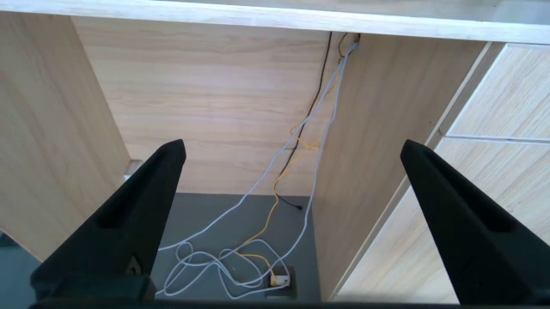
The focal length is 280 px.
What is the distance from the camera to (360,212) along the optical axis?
2.187 feet

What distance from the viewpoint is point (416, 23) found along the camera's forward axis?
26.0 cm

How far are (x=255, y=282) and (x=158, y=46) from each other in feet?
2.688

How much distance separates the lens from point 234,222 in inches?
45.55

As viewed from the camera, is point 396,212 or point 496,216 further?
point 396,212

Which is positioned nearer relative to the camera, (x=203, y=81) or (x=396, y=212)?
(x=396, y=212)

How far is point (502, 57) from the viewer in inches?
11.53

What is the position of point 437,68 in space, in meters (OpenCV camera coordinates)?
(0.218, -0.129, 0.395)

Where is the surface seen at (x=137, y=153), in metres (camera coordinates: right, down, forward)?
(-0.521, -0.034, 1.069)

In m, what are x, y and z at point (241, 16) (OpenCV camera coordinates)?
(-0.032, -0.129, 0.254)

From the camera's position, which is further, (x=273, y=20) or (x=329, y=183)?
(x=329, y=183)

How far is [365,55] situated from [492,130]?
0.371 meters

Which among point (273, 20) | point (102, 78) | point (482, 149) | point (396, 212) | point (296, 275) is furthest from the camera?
point (296, 275)

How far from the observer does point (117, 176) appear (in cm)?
98.2

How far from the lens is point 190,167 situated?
113.2cm

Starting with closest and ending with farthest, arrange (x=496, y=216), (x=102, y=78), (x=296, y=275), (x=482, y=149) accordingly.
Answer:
(x=496, y=216) → (x=482, y=149) → (x=102, y=78) → (x=296, y=275)

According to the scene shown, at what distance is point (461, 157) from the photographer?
400mm

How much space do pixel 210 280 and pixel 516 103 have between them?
0.993 m

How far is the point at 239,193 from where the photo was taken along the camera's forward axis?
1241mm

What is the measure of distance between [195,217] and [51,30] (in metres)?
0.751

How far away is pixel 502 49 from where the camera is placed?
0.288 metres

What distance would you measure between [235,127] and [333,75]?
1.220 feet

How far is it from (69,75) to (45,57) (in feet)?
0.250
